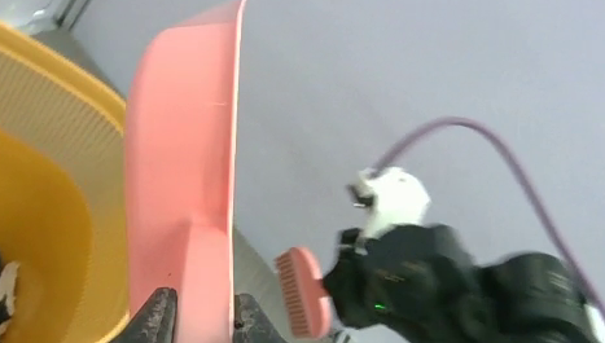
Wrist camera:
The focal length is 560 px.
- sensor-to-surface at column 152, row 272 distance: 153 mm
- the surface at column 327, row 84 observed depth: 824 mm
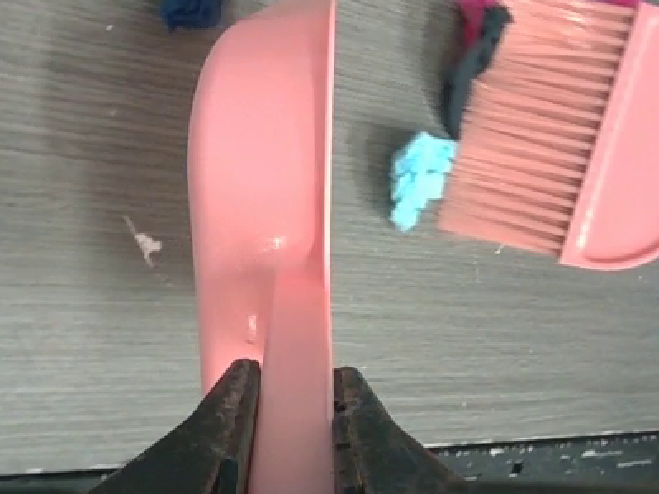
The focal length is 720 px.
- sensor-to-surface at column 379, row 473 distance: 84 mm
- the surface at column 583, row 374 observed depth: 443 mm
